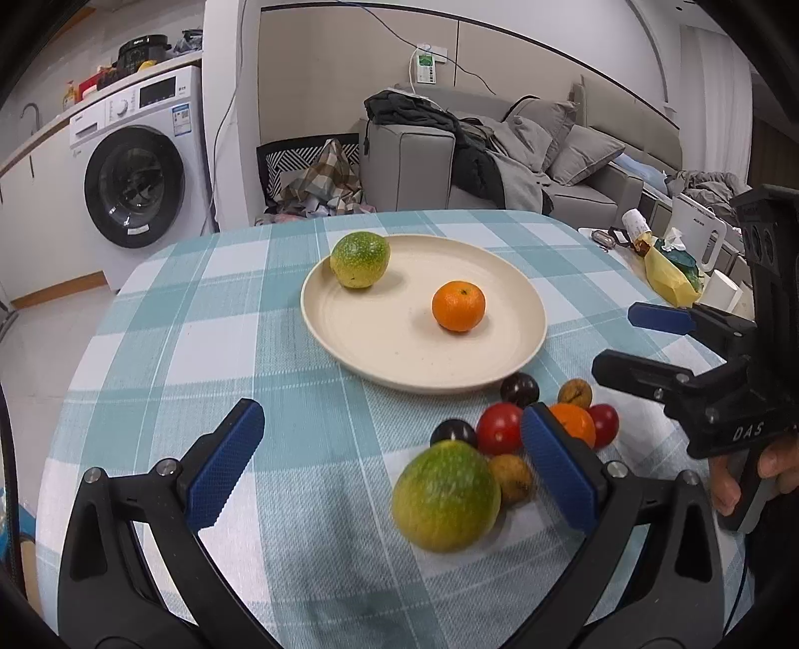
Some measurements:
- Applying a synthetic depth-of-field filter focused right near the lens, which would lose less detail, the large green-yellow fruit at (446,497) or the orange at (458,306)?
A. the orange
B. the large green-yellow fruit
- B
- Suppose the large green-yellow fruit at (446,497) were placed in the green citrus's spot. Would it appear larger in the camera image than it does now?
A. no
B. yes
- A
